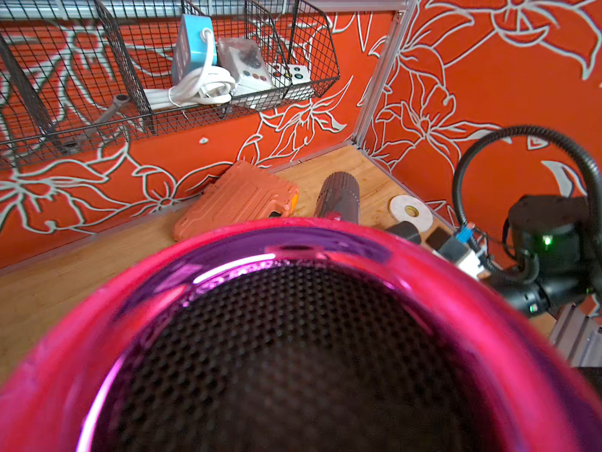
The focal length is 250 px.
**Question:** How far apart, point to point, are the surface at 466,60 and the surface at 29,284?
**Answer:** 1045 millimetres.

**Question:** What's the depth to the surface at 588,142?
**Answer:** 530 millimetres.

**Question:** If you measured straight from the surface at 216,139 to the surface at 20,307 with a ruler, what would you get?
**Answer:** 460 millimetres.

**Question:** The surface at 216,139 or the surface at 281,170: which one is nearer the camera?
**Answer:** The surface at 216,139.

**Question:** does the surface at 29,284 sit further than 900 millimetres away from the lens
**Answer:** No.

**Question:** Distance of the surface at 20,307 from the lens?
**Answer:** 427 millimetres.

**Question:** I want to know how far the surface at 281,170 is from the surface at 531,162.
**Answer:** 622 millimetres.

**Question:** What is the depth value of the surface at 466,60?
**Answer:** 629 millimetres.

